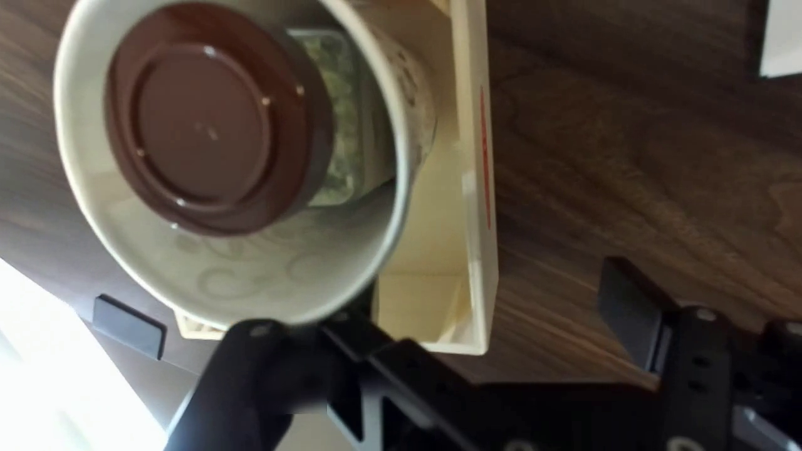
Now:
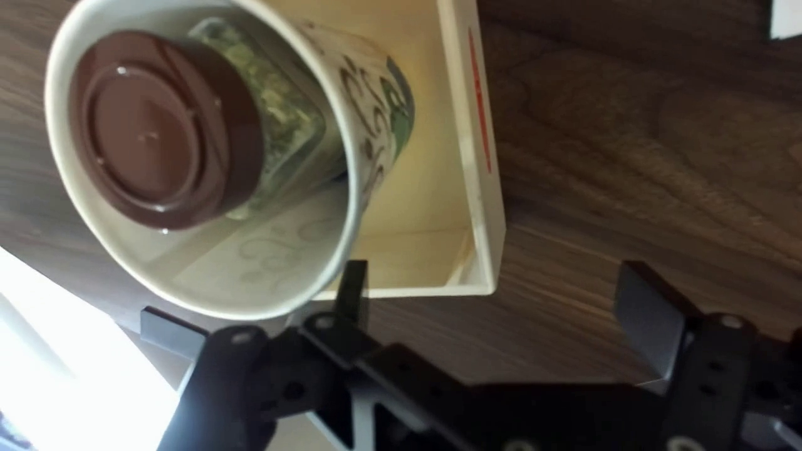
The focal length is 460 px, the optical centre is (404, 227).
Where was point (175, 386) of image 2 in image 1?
[130, 381]
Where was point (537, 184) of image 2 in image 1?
[517, 201]
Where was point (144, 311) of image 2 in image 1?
[98, 298]
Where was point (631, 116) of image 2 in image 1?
[615, 141]
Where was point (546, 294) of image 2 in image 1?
[517, 315]
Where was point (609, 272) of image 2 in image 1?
[585, 298]
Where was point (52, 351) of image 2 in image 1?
[3, 334]
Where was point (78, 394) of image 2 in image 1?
[25, 382]
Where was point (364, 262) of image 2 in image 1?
moved
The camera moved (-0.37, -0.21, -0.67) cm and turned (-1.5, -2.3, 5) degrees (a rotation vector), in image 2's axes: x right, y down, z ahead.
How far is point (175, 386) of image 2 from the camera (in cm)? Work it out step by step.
Same point in image 1: (130, 381)
Lens distortion: small
With the camera's turn undone = (130, 381) rotated by (1.5, 2.3, -5) degrees = (170, 386)
Disparity in x = 170 - 175 = -5 px, too small to triangulate
Depth by eye ≈ 63.7 cm
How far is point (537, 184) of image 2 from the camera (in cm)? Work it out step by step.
Same point in image 1: (517, 201)
Lens distortion: small
With the camera's turn undone = (517, 201) rotated by (1.5, 2.3, -5) degrees = (534, 178)
Disparity in y = 178 - 184 = -6 px, too small to triangulate
Depth by eye ≈ 21.3 cm
